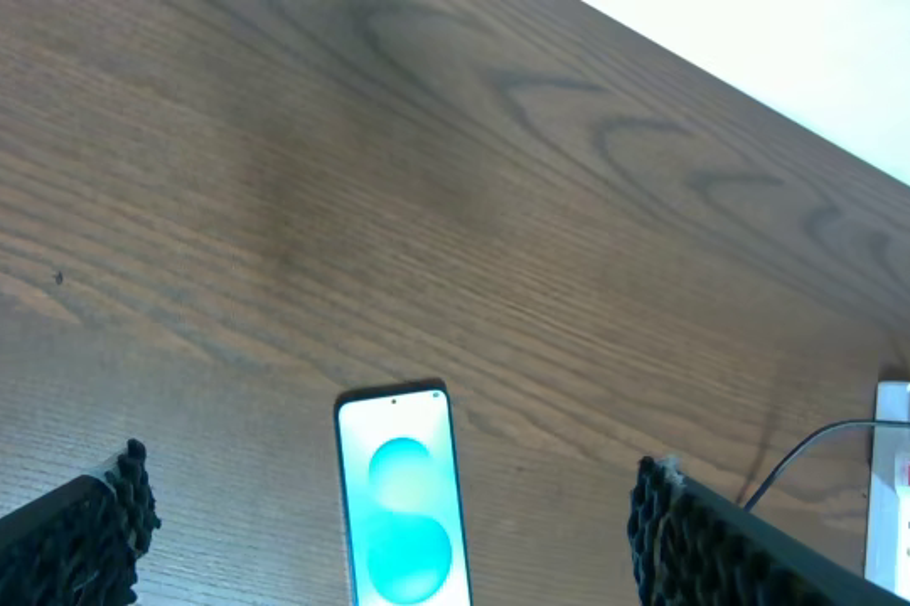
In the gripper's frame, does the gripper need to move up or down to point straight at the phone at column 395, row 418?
down
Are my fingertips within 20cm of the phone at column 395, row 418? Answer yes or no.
no
